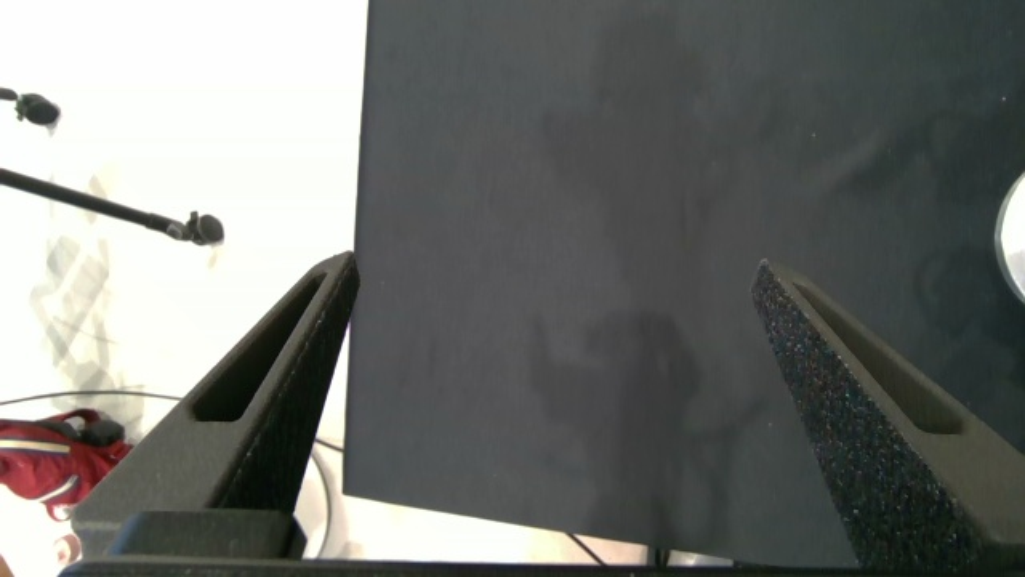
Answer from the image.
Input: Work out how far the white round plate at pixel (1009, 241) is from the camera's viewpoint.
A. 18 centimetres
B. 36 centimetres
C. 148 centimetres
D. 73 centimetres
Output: B. 36 centimetres
